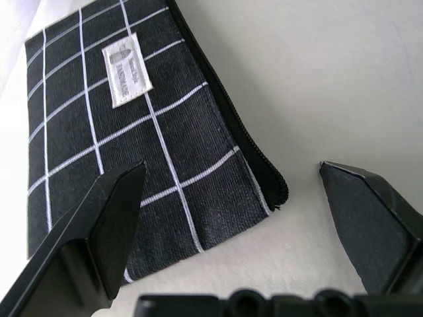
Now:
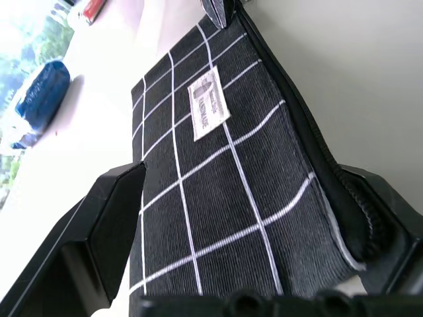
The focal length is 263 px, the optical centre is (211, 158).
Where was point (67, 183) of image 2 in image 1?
out of view
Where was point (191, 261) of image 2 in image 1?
hidden
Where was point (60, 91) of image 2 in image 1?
out of view
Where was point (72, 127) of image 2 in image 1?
out of view
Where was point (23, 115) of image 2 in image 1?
out of view
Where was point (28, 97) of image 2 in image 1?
out of view
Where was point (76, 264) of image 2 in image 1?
on the gripper
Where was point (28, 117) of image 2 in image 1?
out of view
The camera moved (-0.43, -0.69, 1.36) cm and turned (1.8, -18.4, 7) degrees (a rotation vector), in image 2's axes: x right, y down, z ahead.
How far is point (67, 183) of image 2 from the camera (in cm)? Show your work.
In image 1: out of view, so can't triangulate
Depth by eye ~ 30.8 cm
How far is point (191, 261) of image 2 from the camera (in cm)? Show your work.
In image 1: hidden, so can't triangulate
Depth by eye ~ 12.2 cm
